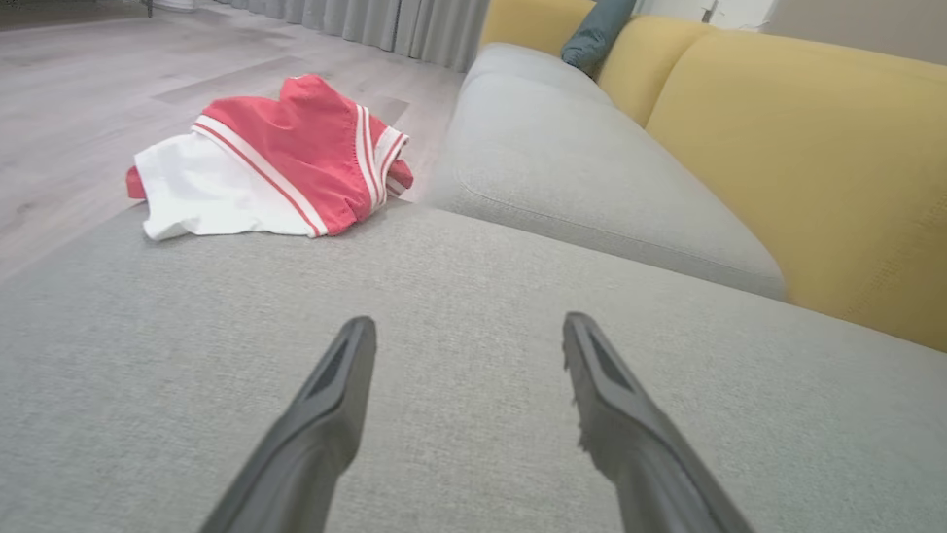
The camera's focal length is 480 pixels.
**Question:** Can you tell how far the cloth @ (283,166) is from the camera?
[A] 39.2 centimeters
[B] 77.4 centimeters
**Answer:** [A] 39.2 centimeters

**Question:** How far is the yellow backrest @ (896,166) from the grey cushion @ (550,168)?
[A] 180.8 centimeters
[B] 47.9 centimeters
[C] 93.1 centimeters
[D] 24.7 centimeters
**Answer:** [B] 47.9 centimeters

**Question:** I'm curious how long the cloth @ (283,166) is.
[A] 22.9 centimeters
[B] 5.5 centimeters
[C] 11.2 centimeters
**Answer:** [A] 22.9 centimeters

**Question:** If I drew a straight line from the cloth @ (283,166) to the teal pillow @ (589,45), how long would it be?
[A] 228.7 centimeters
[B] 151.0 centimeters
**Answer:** [A] 228.7 centimeters

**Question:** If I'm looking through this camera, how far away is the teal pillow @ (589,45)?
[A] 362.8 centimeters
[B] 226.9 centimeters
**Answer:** [B] 226.9 centimeters

